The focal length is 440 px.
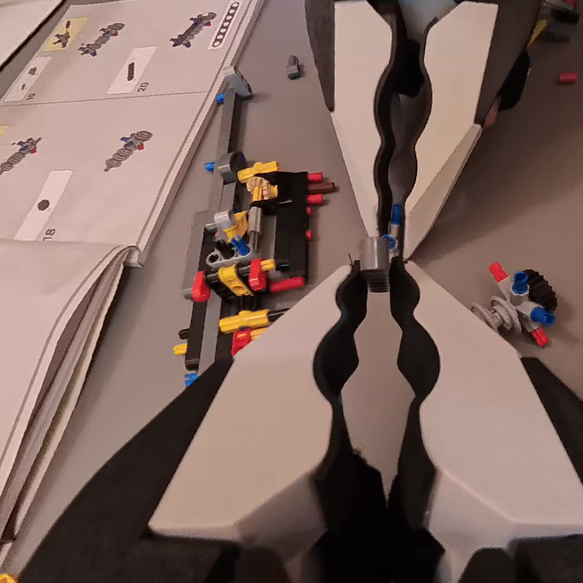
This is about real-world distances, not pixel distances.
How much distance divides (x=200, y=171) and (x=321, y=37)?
0.128 metres

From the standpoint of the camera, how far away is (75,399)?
233 millimetres

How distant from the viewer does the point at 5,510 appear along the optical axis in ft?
0.677

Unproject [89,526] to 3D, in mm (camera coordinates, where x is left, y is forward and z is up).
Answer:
(28, 69, -34)

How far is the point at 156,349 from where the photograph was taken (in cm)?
23.4

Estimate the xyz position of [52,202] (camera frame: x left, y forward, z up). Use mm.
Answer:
(141, 315, 52)

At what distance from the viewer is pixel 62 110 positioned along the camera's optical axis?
1.228ft

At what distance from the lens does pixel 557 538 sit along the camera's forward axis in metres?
0.054

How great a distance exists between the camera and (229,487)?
7.1 centimetres

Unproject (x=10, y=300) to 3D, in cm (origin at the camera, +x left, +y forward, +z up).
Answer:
(13.6, 26.0, -0.7)

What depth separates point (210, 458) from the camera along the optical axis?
7.6 cm

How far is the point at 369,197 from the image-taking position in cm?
19.7

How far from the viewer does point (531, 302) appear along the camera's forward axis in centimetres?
15.6
